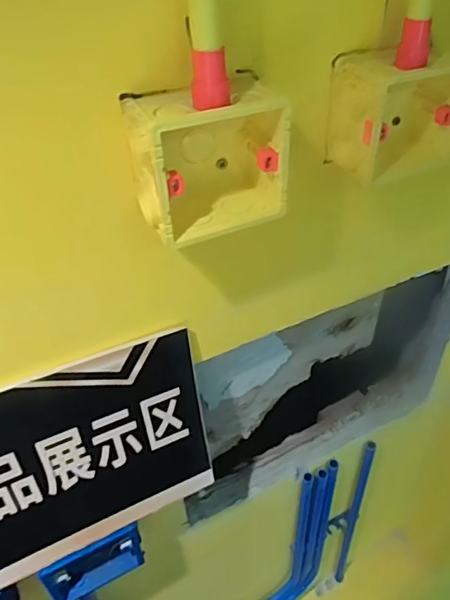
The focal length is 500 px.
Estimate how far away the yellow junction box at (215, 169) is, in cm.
32.1
